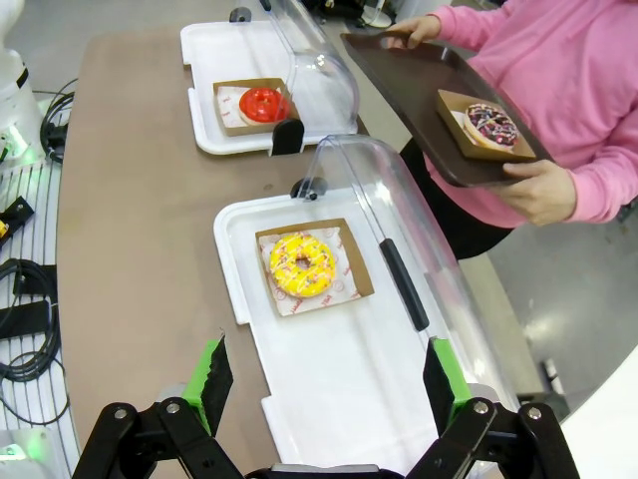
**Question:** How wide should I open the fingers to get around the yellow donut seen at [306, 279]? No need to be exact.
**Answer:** 9 cm

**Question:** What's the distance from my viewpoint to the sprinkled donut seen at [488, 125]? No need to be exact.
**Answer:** 44 cm

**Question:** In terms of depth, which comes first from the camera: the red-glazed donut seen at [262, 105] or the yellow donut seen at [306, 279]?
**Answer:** the yellow donut

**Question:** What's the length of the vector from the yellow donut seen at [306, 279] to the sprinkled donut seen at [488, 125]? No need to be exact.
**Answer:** 33 cm

